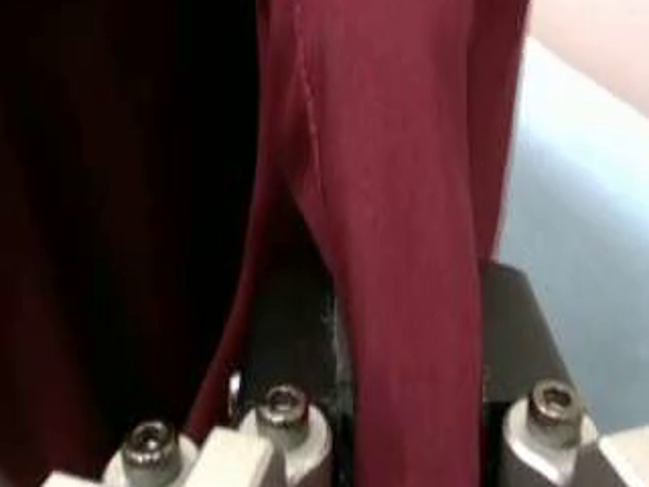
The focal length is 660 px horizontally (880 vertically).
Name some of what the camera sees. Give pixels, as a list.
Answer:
- garment [402,82]

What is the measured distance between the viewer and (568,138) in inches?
23.17

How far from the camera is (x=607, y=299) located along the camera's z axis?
0.57 metres

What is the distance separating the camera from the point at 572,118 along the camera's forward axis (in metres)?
0.59

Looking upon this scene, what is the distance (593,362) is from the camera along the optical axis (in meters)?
0.59

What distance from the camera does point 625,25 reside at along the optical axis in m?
0.62

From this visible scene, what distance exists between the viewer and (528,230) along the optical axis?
2.008 ft

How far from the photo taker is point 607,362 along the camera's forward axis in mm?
581
